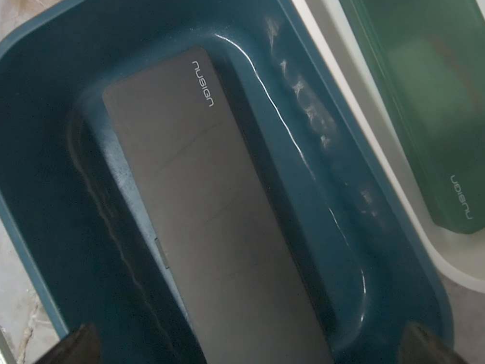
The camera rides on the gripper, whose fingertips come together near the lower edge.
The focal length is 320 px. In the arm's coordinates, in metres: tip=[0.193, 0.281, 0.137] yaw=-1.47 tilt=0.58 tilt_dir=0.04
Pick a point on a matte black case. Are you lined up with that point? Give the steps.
Matte black case: pixel (222, 233)
Spot straight below the gripper: (246, 271)
Offset right in the picture ≈ -0.015 m
Offset up in the picture ≈ 0.021 m
Picture right, in the arm's axes = (cos(yaw), sin(yaw)) = (cos(-1.47), sin(-1.47)) = (0.101, -0.995)
Picture up, in the arm's axes = (-sin(yaw), cos(yaw)) = (0.995, 0.101)
Move = offset right × picture right + offset up × picture up = -0.015 × (0.101, -0.995) + 0.021 × (0.995, 0.101) = (0.019, 0.017) m
New position = tip + move = (0.193, 0.281) + (0.019, 0.017) = (0.212, 0.298) m
Length of the move = √(0.019² + 0.017²) = 0.025 m
Lined up (within 0.02 m)? 0.025 ≥ 0.02, so no
